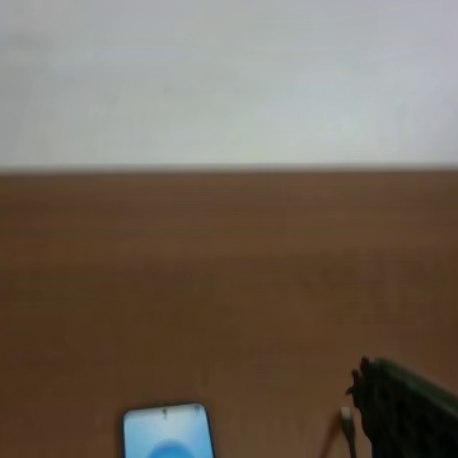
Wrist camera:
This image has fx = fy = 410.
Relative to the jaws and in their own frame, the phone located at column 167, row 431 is 0.006m left, 0.237m down and 0.168m forward.
